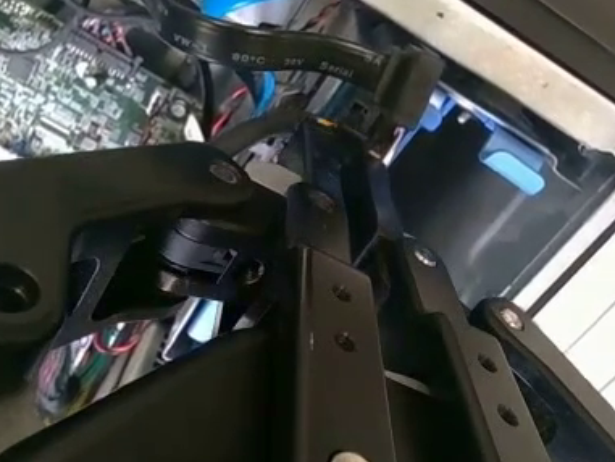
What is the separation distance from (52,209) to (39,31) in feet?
0.762

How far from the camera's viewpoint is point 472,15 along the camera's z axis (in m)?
0.128

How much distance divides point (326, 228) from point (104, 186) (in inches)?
1.53

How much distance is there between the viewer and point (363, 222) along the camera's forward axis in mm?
137

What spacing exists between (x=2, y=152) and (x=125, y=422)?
11.08 inches

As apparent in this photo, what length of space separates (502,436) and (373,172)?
0.078m

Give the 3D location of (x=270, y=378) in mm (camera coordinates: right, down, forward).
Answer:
(-5, 19, 84)

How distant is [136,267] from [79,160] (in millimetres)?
20

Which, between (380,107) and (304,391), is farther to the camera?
(380,107)

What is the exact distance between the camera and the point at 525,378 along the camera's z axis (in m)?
0.110

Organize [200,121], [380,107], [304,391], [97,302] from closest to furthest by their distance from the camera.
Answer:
[304,391]
[97,302]
[380,107]
[200,121]

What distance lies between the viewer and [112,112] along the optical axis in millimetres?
300

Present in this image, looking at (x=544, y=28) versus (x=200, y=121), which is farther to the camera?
(x=200, y=121)

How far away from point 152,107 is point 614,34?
217 millimetres

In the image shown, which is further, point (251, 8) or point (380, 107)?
point (251, 8)

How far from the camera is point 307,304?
3.49 inches

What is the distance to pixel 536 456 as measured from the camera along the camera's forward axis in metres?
0.082

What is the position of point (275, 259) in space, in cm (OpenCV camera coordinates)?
(-0.5, 0.4, 10.4)

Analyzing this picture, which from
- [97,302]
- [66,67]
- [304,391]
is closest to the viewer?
[304,391]

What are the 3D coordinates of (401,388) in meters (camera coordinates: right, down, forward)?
(0.014, 0.023, 0.094)

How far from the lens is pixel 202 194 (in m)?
0.105

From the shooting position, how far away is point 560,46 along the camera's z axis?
0.130 meters

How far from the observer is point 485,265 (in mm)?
189
